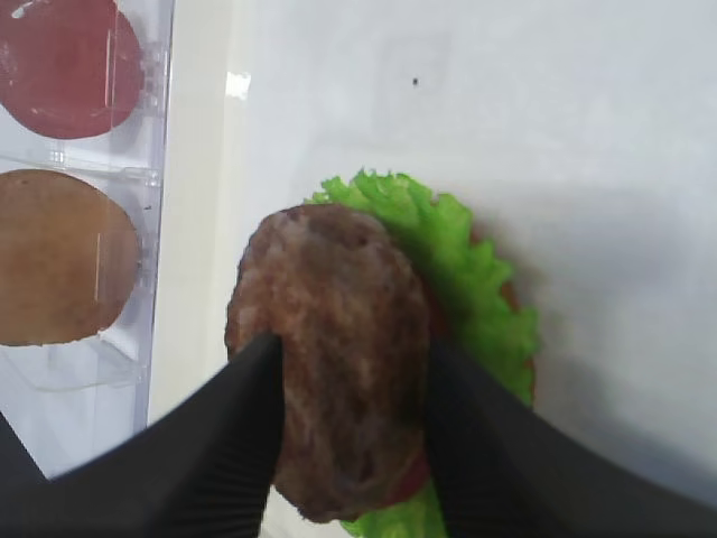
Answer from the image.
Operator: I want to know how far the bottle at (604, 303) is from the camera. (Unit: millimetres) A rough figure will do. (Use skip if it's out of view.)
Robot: skip
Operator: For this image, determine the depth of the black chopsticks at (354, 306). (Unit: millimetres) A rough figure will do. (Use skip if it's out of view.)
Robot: skip
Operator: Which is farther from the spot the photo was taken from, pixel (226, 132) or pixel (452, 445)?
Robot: pixel (226, 132)
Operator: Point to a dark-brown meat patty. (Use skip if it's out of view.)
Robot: (337, 337)
